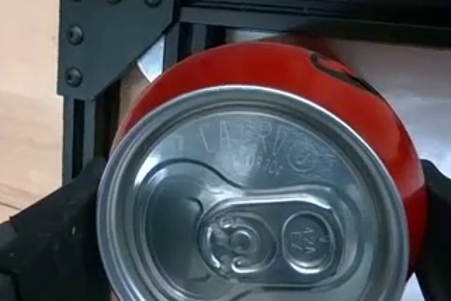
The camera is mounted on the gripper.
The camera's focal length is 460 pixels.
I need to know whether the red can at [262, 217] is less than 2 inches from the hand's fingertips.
yes

